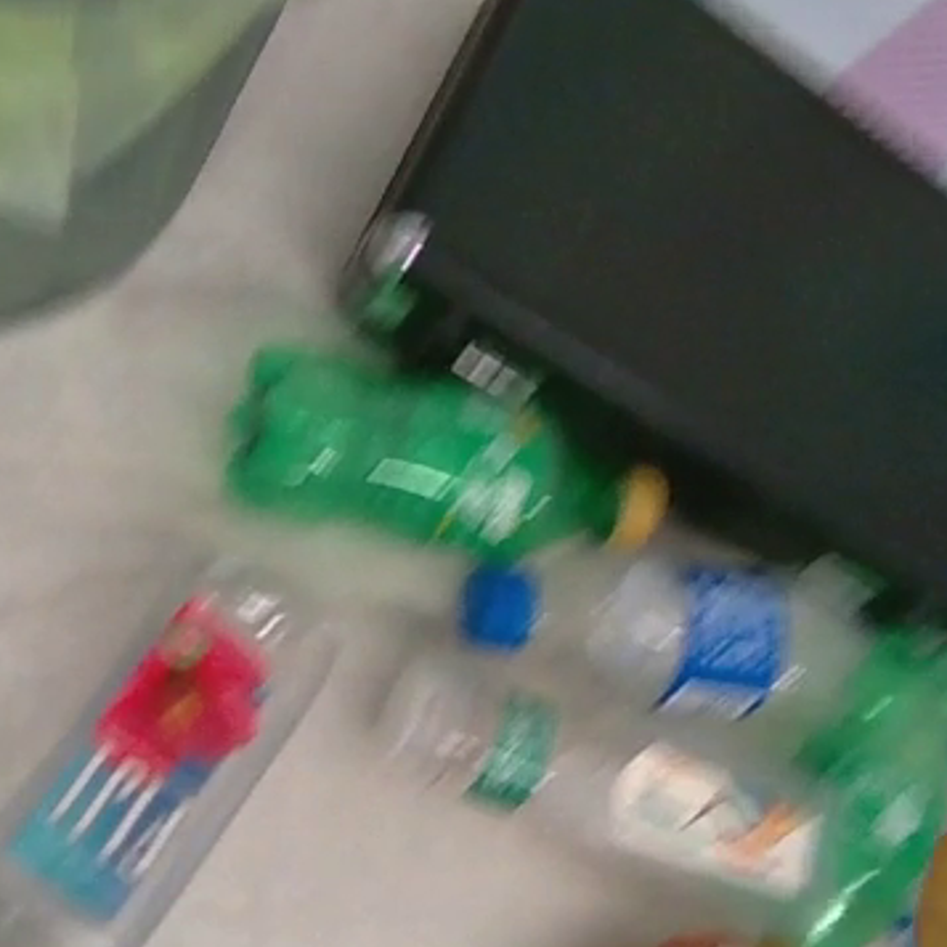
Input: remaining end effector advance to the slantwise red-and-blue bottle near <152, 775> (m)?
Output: 0.162 m
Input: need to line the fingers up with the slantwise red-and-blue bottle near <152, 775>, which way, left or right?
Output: left
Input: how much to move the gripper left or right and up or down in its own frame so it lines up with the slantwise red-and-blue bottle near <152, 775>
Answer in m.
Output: 0.067 m to the left, then 0.127 m down
